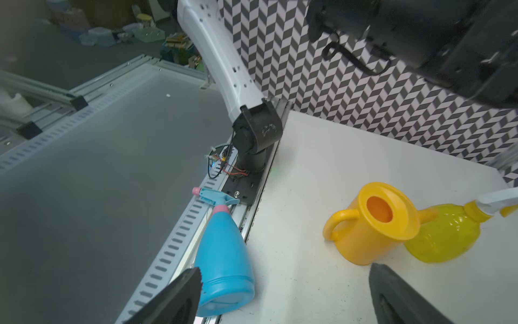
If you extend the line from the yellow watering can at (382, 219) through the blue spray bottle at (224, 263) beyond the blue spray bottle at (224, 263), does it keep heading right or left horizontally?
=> left
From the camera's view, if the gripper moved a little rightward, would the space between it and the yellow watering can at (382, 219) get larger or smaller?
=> smaller
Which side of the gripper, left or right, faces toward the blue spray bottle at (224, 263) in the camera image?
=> left
